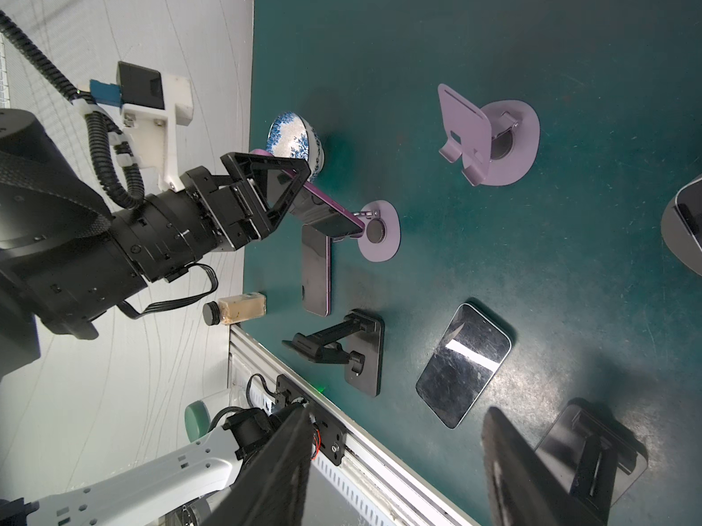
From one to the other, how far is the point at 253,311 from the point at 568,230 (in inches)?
22.64

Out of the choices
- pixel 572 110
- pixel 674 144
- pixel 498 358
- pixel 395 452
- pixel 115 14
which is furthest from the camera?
pixel 115 14

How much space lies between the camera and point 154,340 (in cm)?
68.1

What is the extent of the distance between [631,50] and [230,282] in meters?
0.76

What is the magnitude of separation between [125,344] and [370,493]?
1.735 feet

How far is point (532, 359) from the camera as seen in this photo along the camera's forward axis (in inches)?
11.78

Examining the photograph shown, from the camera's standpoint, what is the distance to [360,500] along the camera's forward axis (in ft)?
1.65

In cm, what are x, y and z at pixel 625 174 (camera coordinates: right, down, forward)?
(24.4, -7.3, 23.4)

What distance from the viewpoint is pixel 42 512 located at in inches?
12.93

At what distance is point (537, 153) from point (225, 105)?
2.026ft

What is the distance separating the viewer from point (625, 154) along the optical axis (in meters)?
0.23

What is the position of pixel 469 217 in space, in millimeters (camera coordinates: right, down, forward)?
(142, -51, 341)

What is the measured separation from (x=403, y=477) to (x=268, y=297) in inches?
16.21

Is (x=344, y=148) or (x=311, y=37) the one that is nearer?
(x=344, y=148)

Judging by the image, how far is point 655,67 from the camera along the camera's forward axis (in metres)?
0.21

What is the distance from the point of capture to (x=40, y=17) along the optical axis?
477mm

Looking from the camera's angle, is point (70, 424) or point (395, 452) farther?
point (70, 424)

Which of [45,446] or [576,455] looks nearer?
[576,455]

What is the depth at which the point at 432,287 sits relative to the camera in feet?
1.25

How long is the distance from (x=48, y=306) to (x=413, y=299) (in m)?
0.33

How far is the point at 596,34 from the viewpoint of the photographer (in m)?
0.24

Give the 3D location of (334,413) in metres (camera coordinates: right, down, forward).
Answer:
(-0.023, 0.243, 0.533)

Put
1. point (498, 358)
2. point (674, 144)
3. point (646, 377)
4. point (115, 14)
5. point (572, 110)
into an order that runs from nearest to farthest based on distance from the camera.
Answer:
1. point (674, 144)
2. point (646, 377)
3. point (572, 110)
4. point (498, 358)
5. point (115, 14)
